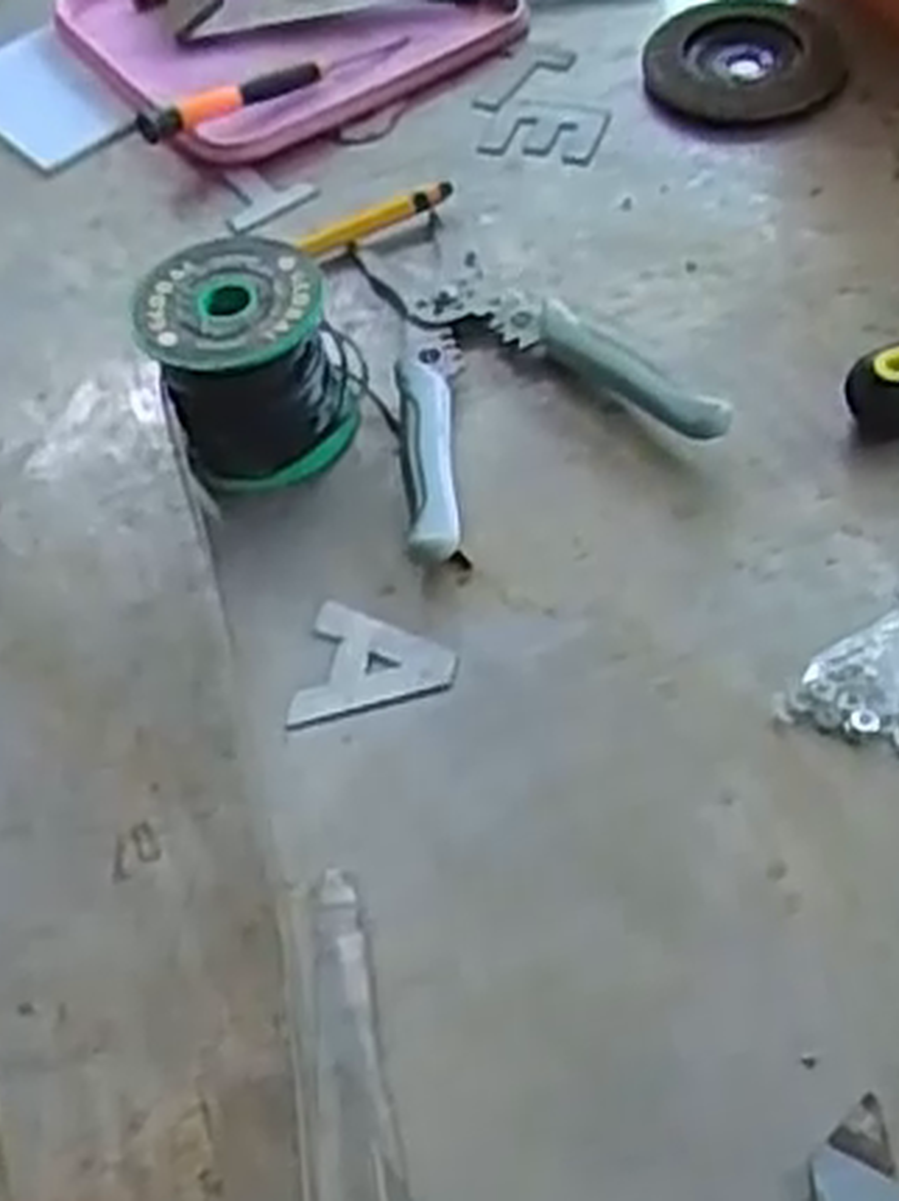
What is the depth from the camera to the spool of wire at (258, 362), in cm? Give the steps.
Edges: (209, 241), (286, 486)
Real size across the view ≈ 9.7 cm
Apparent size = √((286 - 209)² + (486 - 241)²) = 257 px
Focal length ≈ 1590 px
Distance from the camera = focal length · real size / apparent size = 1590 · 9.7 / 257 = 60.0 cm
